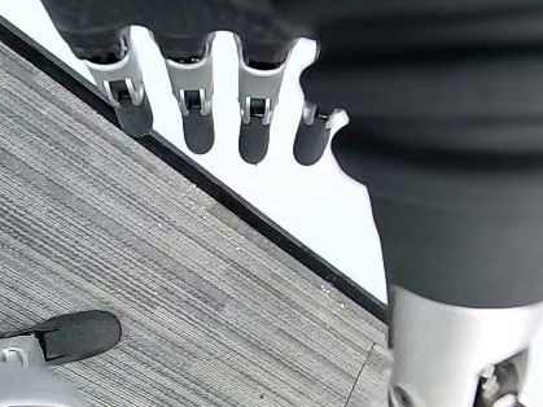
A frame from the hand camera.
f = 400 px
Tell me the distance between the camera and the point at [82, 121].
~57.5 cm

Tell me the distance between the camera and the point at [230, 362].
~60.2 cm

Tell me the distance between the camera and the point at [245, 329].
~62.2 cm

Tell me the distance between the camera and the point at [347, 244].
~61.0 cm

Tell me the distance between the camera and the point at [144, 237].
~58.0 cm

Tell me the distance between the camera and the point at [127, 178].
~58.7 cm

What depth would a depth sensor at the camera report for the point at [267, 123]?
~17.1 cm

